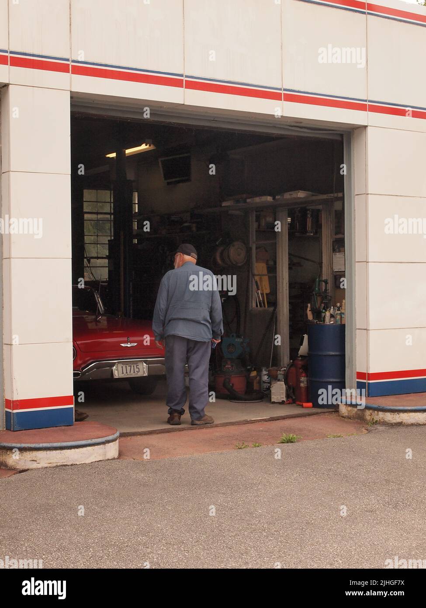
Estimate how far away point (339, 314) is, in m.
8.891
